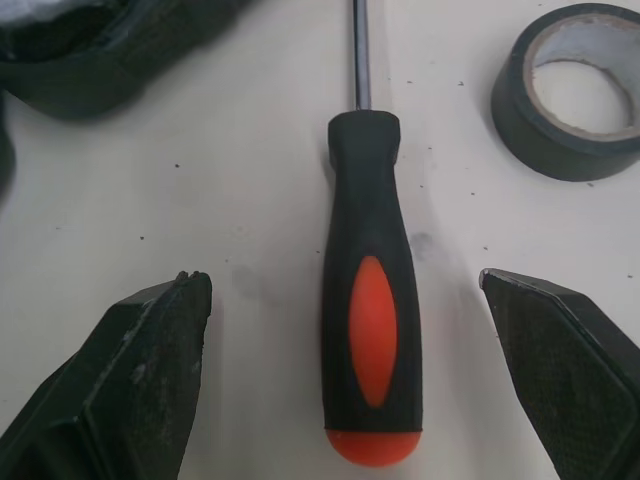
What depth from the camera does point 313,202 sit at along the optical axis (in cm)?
12.1

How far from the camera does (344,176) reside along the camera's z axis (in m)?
0.106

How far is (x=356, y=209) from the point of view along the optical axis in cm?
10.1

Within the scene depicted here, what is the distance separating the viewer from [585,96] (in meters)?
0.123

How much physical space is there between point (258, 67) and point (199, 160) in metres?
0.040

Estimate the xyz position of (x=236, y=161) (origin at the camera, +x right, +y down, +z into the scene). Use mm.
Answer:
(-27, -26, 128)

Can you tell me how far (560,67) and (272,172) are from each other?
0.100 metres

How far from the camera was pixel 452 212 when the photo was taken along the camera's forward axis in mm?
119

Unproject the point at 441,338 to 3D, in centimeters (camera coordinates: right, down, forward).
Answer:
(3.3, 2.6, 10.6)

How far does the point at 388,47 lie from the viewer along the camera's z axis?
136 millimetres

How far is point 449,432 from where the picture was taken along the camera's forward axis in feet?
0.324

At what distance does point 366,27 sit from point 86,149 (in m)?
0.106

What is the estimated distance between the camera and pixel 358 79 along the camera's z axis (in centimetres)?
13.2

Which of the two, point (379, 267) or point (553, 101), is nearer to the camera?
point (379, 267)

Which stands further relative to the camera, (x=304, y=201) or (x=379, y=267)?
(x=304, y=201)

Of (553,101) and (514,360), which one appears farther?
(553,101)

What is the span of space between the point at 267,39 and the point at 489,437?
0.142 metres

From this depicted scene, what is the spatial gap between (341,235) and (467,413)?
55mm

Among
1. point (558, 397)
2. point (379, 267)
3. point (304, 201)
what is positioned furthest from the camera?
point (304, 201)

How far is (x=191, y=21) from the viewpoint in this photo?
12.1 cm

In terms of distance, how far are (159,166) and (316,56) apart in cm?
6.6

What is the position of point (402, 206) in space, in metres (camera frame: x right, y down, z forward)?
(0.025, -0.011, 0.120)

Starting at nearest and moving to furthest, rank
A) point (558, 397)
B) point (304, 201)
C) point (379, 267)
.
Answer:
1. point (558, 397)
2. point (379, 267)
3. point (304, 201)
